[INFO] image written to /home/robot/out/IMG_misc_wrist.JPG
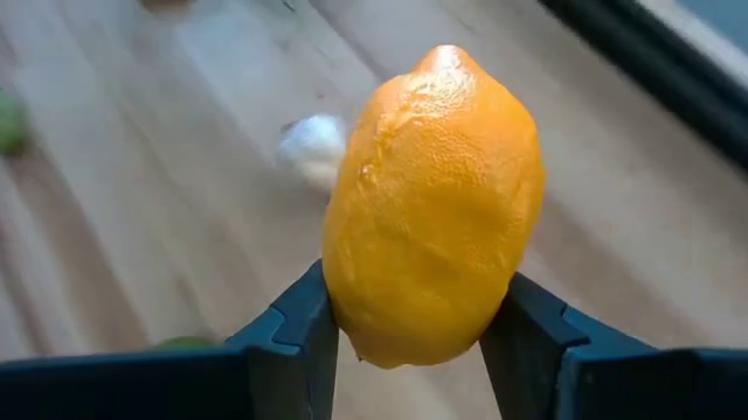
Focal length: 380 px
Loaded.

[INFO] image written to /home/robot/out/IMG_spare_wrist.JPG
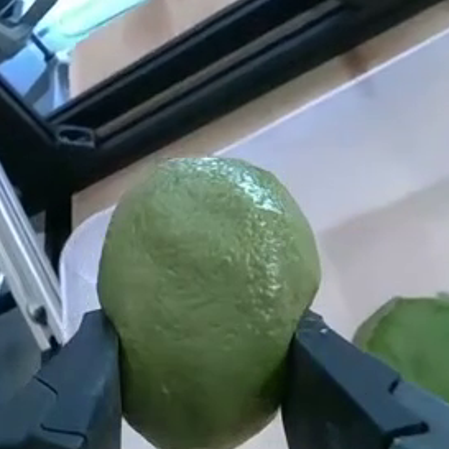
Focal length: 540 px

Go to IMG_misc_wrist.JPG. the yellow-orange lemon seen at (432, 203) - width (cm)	4.2
